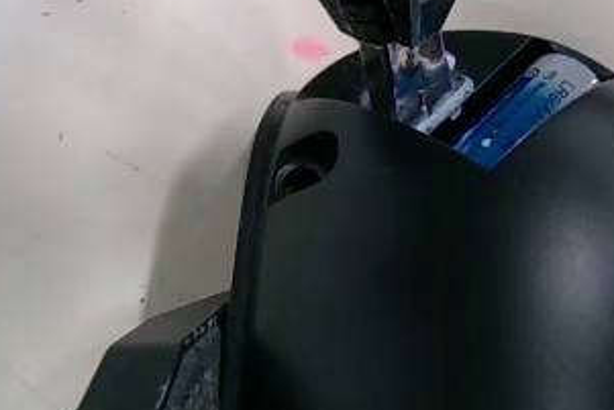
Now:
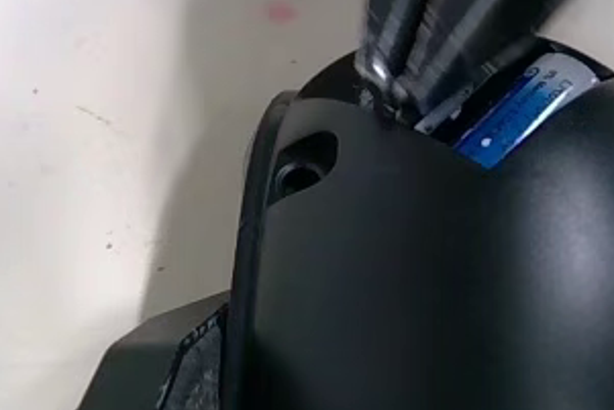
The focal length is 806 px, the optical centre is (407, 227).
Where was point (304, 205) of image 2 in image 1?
on the gripper
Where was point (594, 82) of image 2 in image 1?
on the gripper
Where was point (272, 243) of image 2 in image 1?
on the gripper
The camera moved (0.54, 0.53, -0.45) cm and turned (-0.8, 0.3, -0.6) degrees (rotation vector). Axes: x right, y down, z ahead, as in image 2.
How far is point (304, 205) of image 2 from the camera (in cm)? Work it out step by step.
In image 1: it moves with the camera, so can't triangulate
Depth by eye ≈ 8.8 cm
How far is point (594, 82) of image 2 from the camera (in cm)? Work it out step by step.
In image 1: it moves with the camera, so can't triangulate
Depth by eye ≈ 9.9 cm
